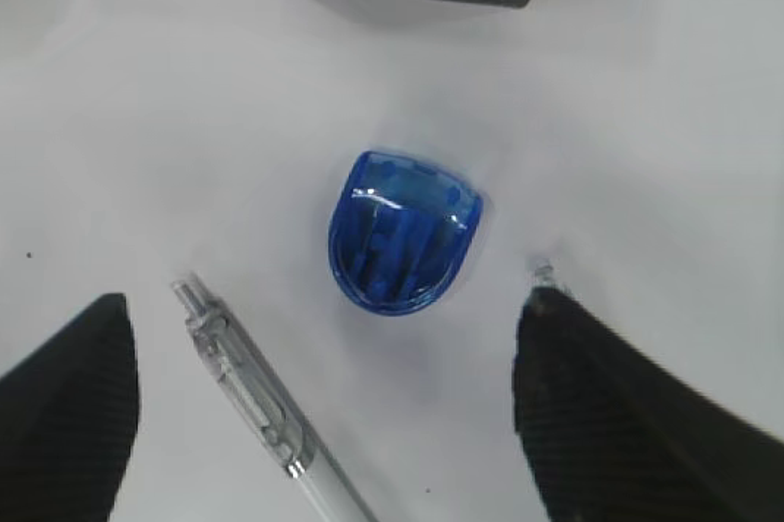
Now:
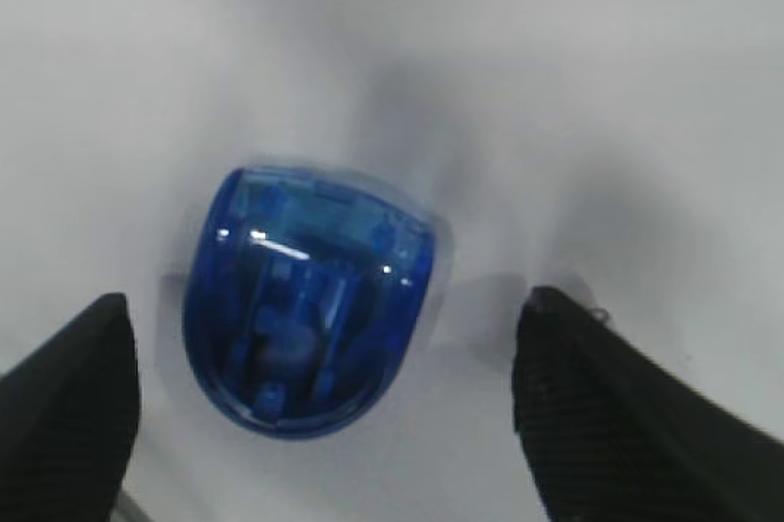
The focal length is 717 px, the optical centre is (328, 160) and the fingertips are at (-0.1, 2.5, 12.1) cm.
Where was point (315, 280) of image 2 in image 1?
[408, 220]
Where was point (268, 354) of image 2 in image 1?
[377, 262]
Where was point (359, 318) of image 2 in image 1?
[433, 245]
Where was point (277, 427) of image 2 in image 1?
[380, 306]
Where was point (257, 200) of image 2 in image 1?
[377, 170]
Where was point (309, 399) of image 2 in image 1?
[400, 290]
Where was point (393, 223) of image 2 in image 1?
[459, 189]
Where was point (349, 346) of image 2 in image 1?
[426, 261]
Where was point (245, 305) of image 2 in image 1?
[364, 233]
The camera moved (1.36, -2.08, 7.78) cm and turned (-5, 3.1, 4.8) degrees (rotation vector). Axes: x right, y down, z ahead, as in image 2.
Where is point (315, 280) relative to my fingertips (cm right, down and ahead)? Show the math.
Same point in image 1: (408, 220)
Lens distortion: small
Without the rotation = (408, 220) rotated by (5, -3.1, -4.8) degrees = (371, 152)
Shift in y = 152 - 280 = -128 px
Pixels from centre = 152 - 160 = -8 px
Depth = (focal length * move down - pixels from centre * move ahead) / shift = (717 * (-2.08) - (-8) * 7.78) / (-128) = (-1491.36 - (-62.24)) / (-128) = -1429.12 / (-128) = 11.2 cm
Right of the camera = (x - centre x) * depth / focal length = (315 - 328) * 11.2 / 717 = -0.2 cm
Down from the camera = (y - centre y) * depth / focal length = (280 - 160) * 11.2 / 717 = 1.9 cm
Offset = (right, down, depth) - fingertips = (-0.2, 1.9, 11.2) - (-0.1, 2.5, 12.1) = (-0.1, -0.6, -0.9) cm
Is that point where the fingertips would close? yes
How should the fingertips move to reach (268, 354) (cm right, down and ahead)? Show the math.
Same point in image 1: (377, 262)
Lens distortion: small
Without the rotation = (377, 262) rotated by (5, -3.1, -4.8) degrees = (344, 196)
Shift in y = 196 - 354 = -158 px
Pixels from centre = 196 - 160 = 36 px
Depth = (focal length * move down - pixels from centre * move ahead) / shift = (717 * (-2.08) - 36 * 7.78) / (-158) = (-1491.36 - 280.08) / (-158) = -1771.44 / (-158) = 11.2 cm
Right of the camera = (x - centre x) * depth / focal length = (268 - 328) * 11.2 / 717 = -0.9 cm
Down from the camera = (y - centre y) * depth / focal length = (354 - 160) * 11.2 / 717 = 3.0 cm
Offset = (right, down, depth) - fingertips = (-0.9, 3.0, 11.2) - (-0.1, 2.5, 12.1) = (-0.8, 0.5, -0.9) cm
Is that point where the fingertips would close? yes
